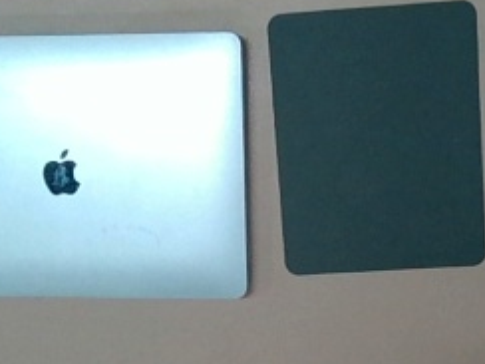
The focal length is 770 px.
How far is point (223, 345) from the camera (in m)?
0.649
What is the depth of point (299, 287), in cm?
63.9
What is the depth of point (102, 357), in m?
0.656
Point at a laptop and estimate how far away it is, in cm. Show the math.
Pixel: (62, 166)
Edges: (57, 37), (62, 295)
Size in the image = sqrt((62 - 57)**2 + (295 - 37)**2) = 258 px
True size ~ 21.0 cm
Depth = focal length * true size / size in the image = 770 * 21.0 / 258 = 62.7 cm
